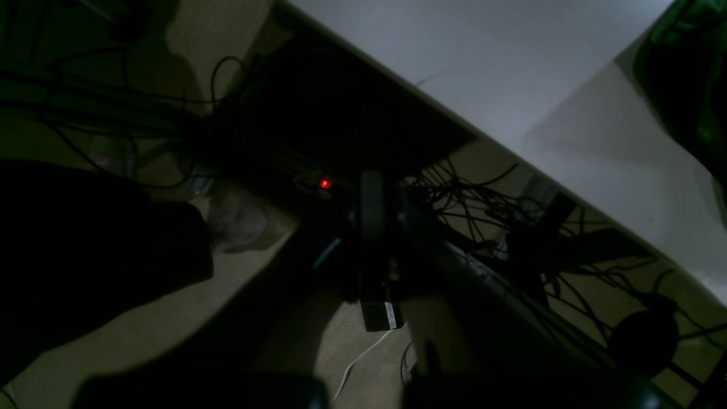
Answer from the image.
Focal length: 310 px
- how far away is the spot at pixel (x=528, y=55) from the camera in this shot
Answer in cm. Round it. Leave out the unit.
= 14
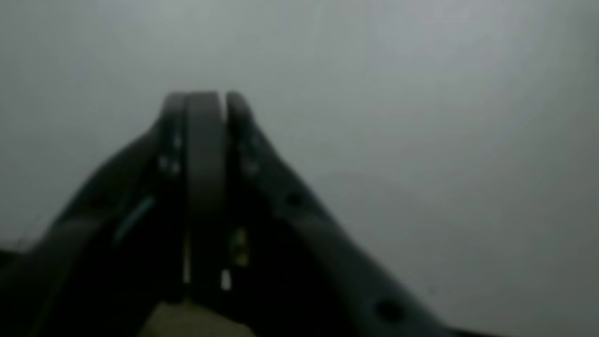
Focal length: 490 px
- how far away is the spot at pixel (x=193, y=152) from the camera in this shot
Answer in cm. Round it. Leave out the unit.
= 10
